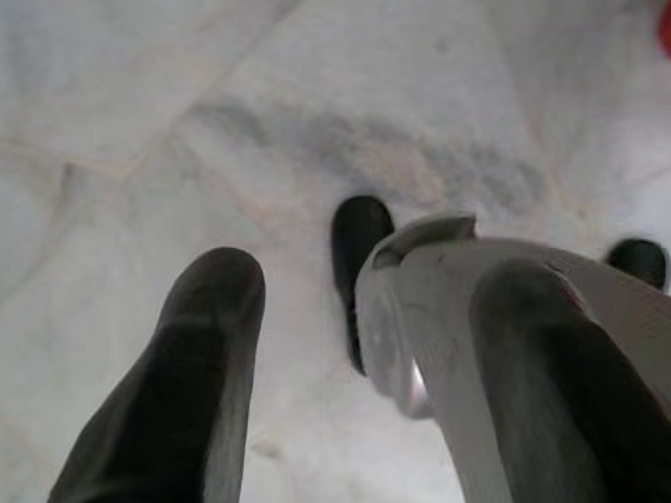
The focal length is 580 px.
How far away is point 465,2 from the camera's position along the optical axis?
23.71 inches

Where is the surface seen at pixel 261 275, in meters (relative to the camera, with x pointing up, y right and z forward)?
(-0.005, -0.014, 0.107)

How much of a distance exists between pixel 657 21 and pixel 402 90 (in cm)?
27.4

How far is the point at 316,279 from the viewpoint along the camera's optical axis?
63.2 centimetres

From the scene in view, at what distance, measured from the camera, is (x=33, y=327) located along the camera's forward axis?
0.640 metres

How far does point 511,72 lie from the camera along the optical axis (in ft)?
2.003

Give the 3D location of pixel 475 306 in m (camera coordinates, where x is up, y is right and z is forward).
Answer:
(-0.010, 0.025, 0.102)

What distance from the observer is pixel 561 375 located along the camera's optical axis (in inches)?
2.73

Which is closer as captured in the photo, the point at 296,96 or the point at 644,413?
the point at 644,413

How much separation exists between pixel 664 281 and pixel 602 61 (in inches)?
9.70

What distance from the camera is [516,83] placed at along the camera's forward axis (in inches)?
24.09

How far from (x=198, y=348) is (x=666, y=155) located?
0.674 m

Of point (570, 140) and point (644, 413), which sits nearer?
point (644, 413)

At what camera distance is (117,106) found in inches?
24.18

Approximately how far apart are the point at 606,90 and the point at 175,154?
464 mm

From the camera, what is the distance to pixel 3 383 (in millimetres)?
646

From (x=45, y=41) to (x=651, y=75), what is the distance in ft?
2.107

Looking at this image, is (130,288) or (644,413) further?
(130,288)

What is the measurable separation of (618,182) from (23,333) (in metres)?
0.682

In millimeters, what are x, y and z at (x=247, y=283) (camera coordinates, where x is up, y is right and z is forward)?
(-6, -15, 94)

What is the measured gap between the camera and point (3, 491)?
658 mm
